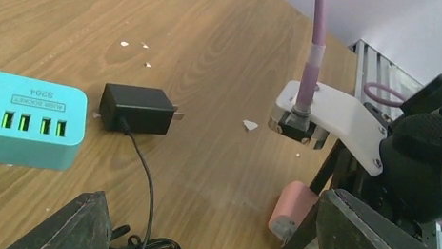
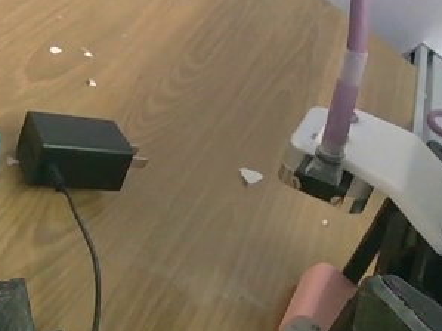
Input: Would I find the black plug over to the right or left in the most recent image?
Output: Left
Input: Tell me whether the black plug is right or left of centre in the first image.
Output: Left
